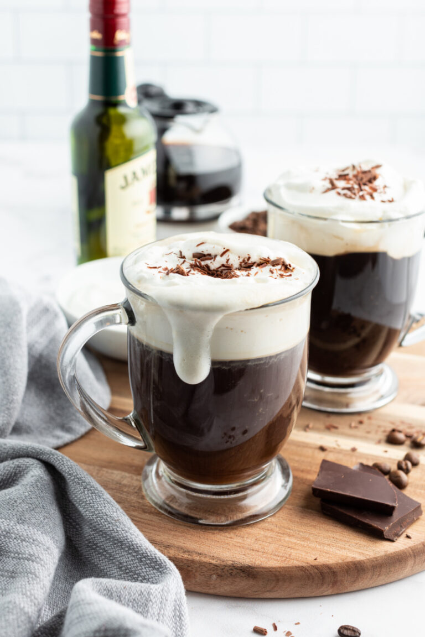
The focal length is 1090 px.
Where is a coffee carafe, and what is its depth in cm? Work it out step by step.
Location: (191, 158)
Endpoints: (159, 87), (210, 218)
Span in the image = sqrt((210 - 159)**2 + (218 - 87)**2) = 141 px
Actual span ~ 11.8 cm
Depth = focal length * actual span / span in the image = 1090 * 11.8 / 141 = 91.2 cm
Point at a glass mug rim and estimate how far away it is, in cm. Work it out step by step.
Location: (249, 309)
Endpoints: (120, 273), (311, 290)
Span in the image = sqrt((311 - 120)**2 + (290 - 273)**2) = 192 px
Actual span ~ 9.4 cm
Depth = focal length * actual span / span in the image = 1090 * 9.4 / 192 = 53.4 cm
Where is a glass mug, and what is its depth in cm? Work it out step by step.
Location: (207, 412)
Endpoints: (117, 303), (285, 500)
Span in the image = sqrt((285 - 117)**2 + (500 - 303)**2) = 259 px
Actual span ~ 13.2 cm
Depth = focal length * actual span / span in the image = 1090 * 13.2 / 259 = 55.6 cm
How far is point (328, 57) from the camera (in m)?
1.236
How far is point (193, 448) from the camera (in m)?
0.554
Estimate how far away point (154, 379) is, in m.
0.549
